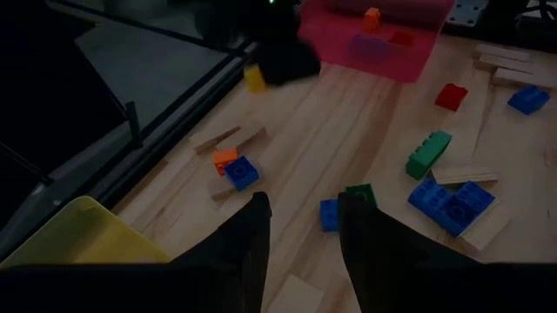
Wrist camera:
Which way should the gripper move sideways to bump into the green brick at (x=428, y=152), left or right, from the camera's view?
Right
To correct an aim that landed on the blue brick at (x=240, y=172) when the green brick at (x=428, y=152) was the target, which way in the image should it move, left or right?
Right
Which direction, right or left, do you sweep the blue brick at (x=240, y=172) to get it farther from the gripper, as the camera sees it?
Left
